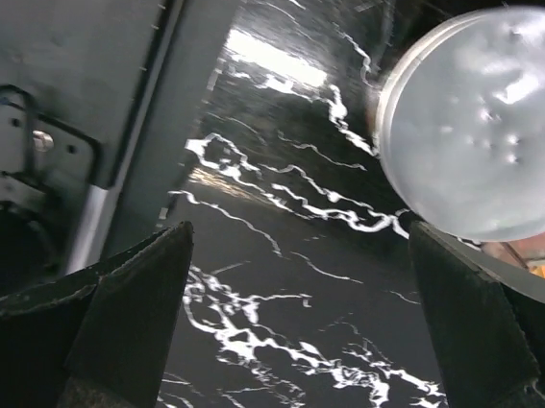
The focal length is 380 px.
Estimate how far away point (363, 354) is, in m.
0.29
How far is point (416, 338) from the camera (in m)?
0.28
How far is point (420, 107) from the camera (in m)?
0.13
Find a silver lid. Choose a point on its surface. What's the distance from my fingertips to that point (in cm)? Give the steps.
Where the fingertips would meet: at (299, 230), depth ≈ 14.9 cm
Silver lid: at (490, 127), depth ≈ 13.1 cm
Ahead = object depth - fingertip depth = 13.1 - 14.9 = -1.8 cm
Right of the fingertips ≈ 6.7 cm
Down from the fingertips ≈ -3.8 cm
Straight-line distance = √(ahead² + right² + down²) = √((-1.8)² + 6.7² + (-3.8)²) = 7.9 cm
